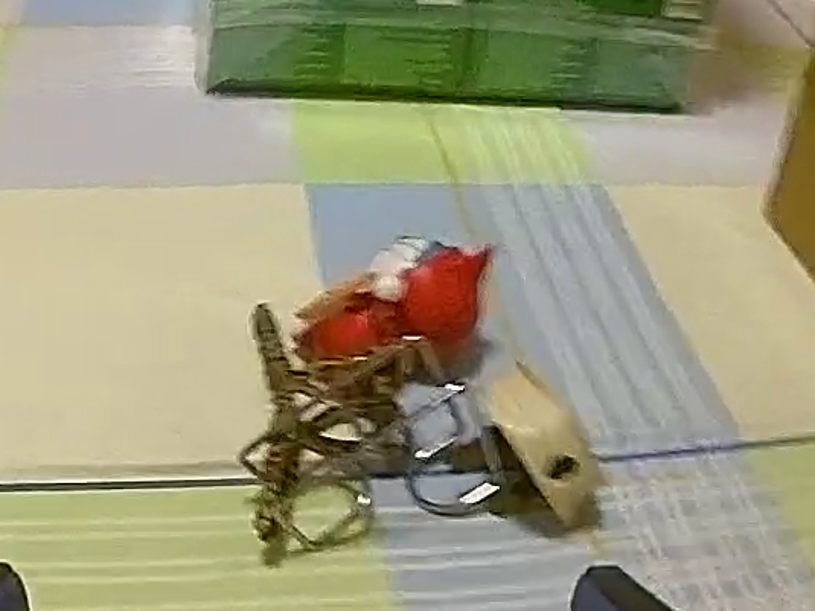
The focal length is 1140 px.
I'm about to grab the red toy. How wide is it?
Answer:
1.3 inches
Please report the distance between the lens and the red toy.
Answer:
15.5 inches
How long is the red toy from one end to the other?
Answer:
2.4 inches
